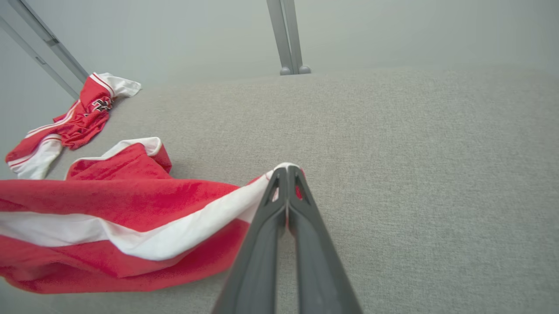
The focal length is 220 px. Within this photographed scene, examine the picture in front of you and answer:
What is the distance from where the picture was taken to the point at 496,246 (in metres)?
0.18

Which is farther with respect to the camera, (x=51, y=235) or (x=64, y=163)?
(x=64, y=163)

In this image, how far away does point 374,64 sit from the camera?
0.66 meters

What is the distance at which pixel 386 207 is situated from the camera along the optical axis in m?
0.23

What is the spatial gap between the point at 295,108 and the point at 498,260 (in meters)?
0.30

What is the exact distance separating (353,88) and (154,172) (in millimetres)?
326

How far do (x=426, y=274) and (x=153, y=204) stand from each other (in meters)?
0.24

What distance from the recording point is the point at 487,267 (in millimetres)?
178

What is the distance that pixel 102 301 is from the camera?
0.796 ft

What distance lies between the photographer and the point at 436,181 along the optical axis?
233 millimetres

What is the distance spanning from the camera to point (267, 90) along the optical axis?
424 millimetres

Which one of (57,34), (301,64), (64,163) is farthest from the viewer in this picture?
(57,34)

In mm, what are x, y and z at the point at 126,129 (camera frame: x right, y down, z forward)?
(-317, -54, 440)

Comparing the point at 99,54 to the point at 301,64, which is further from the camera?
the point at 99,54

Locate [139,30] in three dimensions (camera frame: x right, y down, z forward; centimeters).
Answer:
(-51.0, -45.9, 77.0)

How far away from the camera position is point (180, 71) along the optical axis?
2.858ft

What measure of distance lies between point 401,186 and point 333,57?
56.5cm

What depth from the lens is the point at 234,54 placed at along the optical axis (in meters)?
0.76

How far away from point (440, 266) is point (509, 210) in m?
0.10

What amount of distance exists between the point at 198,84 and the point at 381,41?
51.9 centimetres

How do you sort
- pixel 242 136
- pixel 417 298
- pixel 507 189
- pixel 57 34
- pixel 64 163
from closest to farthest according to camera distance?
1. pixel 417 298
2. pixel 507 189
3. pixel 242 136
4. pixel 64 163
5. pixel 57 34

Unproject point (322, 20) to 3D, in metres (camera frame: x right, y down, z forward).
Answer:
(0.121, -0.386, 0.610)

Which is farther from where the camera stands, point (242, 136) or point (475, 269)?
point (242, 136)
